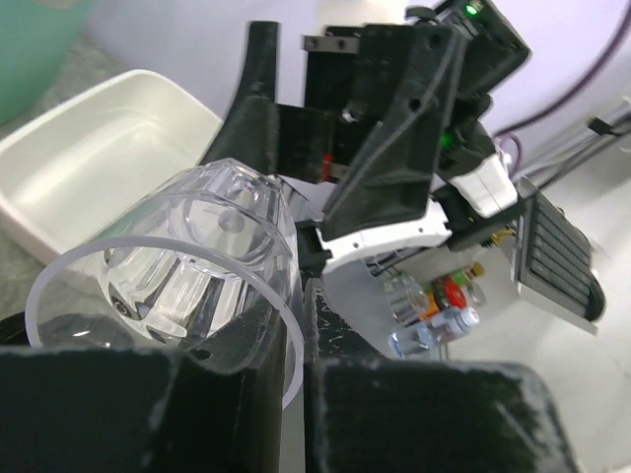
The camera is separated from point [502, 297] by 973 millimetres.
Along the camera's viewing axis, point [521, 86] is 652 millimetres out.
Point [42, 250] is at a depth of 369 millimetres.
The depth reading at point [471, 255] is 828 millimetres.
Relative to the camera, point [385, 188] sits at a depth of 206 millimetres.
